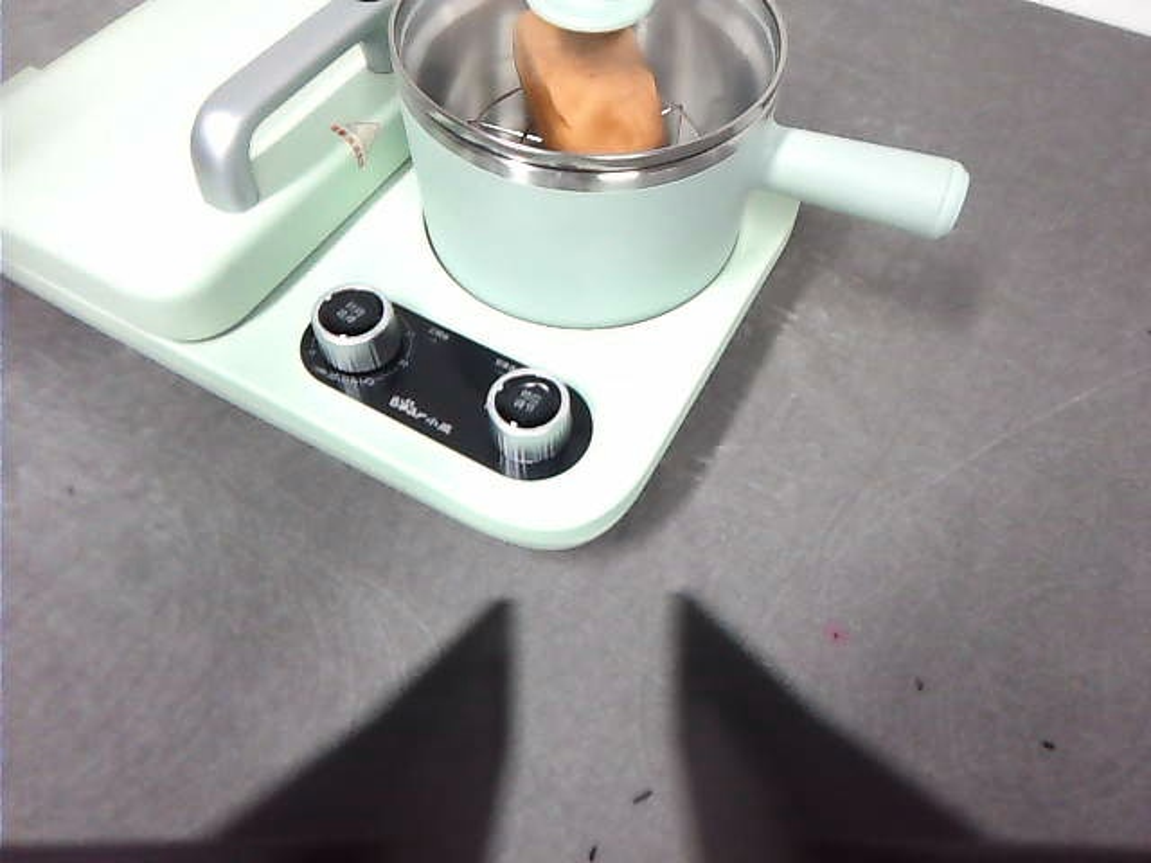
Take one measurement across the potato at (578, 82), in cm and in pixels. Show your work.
Physical size ≈ 5.7 cm
Edges: (522, 82), (655, 82)
Apparent size = 655 − 522 = 133 px
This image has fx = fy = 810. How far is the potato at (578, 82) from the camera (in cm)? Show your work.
Depth = focal length × physical size ÷ apparent size = 810 × 5.7 ÷ 133 = 34.7 cm
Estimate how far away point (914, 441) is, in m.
0.40
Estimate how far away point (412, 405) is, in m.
0.33
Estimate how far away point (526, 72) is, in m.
0.35
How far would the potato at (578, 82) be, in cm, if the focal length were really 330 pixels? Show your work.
Depth = focal length × physical size ÷ apparent size = 330 × 5.7 ÷ 133 = 14.1 cm
